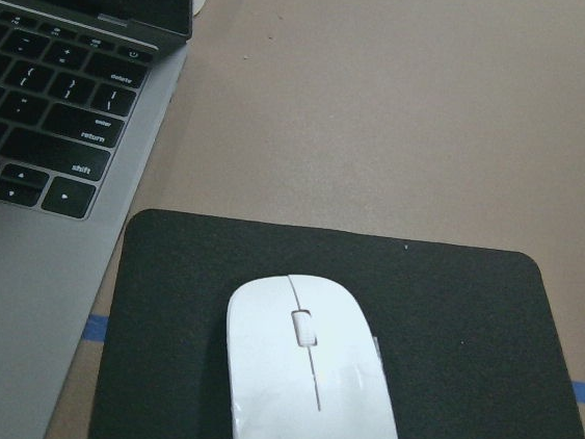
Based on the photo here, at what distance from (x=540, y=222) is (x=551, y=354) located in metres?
0.079

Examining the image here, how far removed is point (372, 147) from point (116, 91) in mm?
137

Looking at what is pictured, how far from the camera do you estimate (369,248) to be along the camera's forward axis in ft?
0.778

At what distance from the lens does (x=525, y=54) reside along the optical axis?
1.155ft

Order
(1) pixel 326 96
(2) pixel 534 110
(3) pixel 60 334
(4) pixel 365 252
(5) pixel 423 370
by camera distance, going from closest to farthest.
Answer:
(3) pixel 60 334, (5) pixel 423 370, (4) pixel 365 252, (1) pixel 326 96, (2) pixel 534 110

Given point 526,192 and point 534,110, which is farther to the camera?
point 534,110

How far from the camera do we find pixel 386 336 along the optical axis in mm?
216

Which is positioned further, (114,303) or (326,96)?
(326,96)

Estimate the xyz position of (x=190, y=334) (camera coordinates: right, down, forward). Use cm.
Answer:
(-4.1, 4.6, 19.5)

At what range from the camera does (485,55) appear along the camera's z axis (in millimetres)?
339

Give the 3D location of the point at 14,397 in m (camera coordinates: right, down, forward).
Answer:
(-0.095, 0.061, 0.164)

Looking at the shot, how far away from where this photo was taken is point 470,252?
0.252 meters

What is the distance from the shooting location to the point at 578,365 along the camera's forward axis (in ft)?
0.779

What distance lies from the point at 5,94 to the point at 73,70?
0.106 feet

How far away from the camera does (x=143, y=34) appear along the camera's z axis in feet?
0.840

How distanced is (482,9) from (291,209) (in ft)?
0.809

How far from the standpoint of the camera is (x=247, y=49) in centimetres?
28.1

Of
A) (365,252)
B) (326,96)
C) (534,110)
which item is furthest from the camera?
(534,110)

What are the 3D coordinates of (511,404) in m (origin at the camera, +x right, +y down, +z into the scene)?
(0.099, 0.083, 0.216)

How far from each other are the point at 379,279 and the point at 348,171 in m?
0.062

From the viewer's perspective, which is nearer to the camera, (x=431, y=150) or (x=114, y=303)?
(x=114, y=303)

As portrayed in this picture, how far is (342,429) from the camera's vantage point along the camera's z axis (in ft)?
0.541
